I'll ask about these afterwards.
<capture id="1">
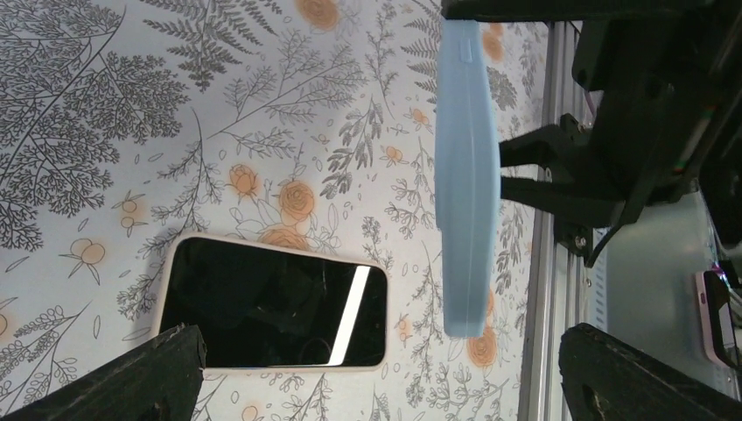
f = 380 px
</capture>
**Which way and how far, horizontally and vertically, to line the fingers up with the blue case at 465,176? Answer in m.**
Right by 0.021 m, up by 0.039 m.

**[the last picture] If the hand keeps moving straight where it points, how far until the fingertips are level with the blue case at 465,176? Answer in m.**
Approximately 0.017 m.

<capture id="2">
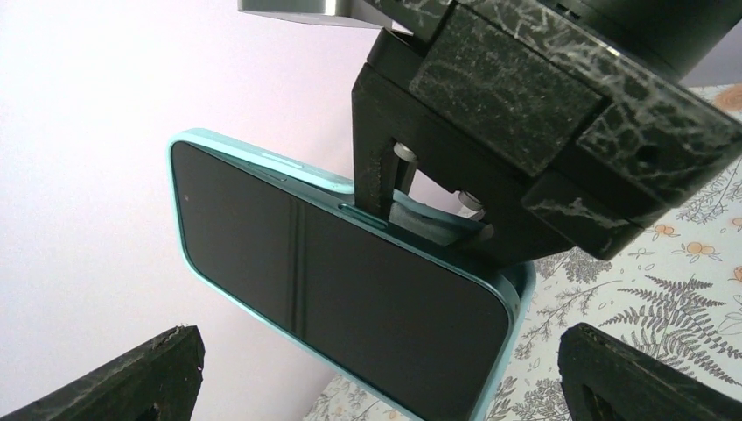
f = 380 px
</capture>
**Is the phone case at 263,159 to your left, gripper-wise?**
Yes.

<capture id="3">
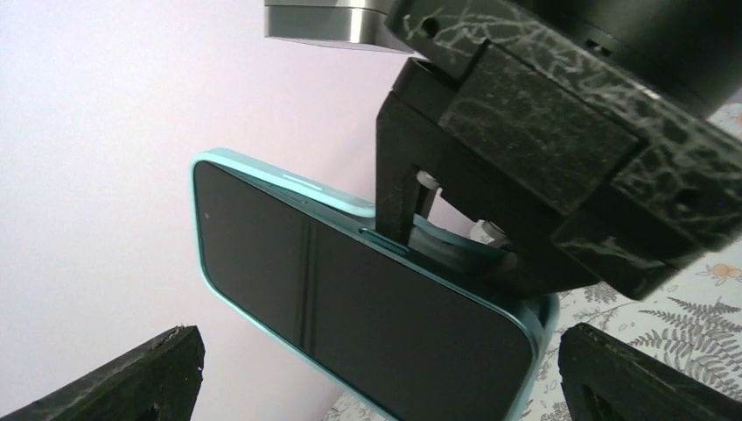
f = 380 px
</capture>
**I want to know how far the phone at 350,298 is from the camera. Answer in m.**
Approximately 0.129 m.

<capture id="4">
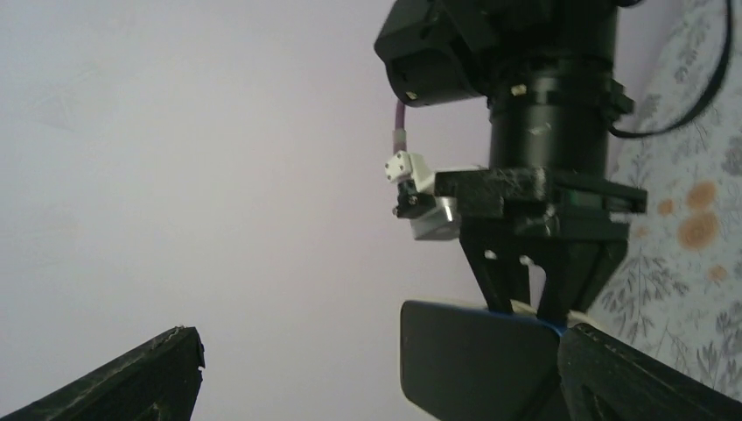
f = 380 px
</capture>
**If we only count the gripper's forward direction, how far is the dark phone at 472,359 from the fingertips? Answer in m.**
Approximately 0.081 m.

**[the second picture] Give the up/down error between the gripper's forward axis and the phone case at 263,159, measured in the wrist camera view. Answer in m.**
Up by 0.030 m.

